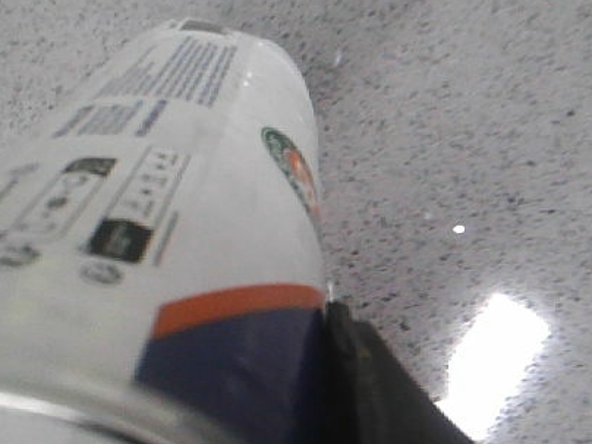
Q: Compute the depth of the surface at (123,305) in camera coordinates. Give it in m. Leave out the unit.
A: 0.079
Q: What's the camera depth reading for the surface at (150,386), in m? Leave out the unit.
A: 0.072
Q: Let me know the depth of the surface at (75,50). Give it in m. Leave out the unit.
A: 0.316
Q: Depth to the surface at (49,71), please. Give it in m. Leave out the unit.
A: 0.316
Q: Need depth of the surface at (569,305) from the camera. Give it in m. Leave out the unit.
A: 0.285
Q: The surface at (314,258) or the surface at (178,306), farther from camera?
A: surface at (314,258)
